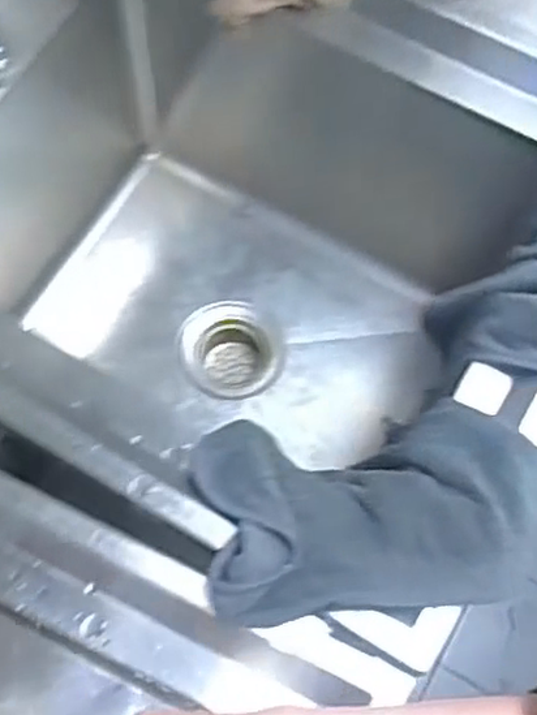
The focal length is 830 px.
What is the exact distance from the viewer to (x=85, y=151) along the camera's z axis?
873 millimetres

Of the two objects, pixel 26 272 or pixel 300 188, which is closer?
pixel 26 272

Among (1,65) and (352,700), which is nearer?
(352,700)

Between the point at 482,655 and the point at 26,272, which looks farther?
the point at 482,655

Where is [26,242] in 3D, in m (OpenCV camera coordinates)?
(-0.246, -0.114, 0.844)

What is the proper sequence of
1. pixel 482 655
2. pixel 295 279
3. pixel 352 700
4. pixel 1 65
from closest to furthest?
1. pixel 352 700
2. pixel 1 65
3. pixel 295 279
4. pixel 482 655

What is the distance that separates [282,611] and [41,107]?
0.52 meters

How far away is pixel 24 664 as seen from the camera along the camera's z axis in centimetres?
79.6

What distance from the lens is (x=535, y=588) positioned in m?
1.34

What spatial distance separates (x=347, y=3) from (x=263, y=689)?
0.68 m

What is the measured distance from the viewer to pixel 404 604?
54.2 cm

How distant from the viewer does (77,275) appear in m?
0.98

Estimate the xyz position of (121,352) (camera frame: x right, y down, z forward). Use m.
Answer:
(-0.167, -0.004, 0.938)

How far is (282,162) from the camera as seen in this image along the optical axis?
1022 mm

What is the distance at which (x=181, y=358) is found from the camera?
3.056 feet

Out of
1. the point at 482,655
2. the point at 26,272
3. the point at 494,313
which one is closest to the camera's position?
the point at 494,313

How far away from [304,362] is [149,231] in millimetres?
246

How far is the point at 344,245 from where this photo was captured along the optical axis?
980mm

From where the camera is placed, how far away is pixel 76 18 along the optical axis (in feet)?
2.54

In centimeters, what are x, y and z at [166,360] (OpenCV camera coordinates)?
(-11.6, 0.5, 92.9)

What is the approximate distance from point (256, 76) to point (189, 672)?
71.4cm

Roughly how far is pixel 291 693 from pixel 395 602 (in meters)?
0.09

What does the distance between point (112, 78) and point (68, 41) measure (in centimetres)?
8.6
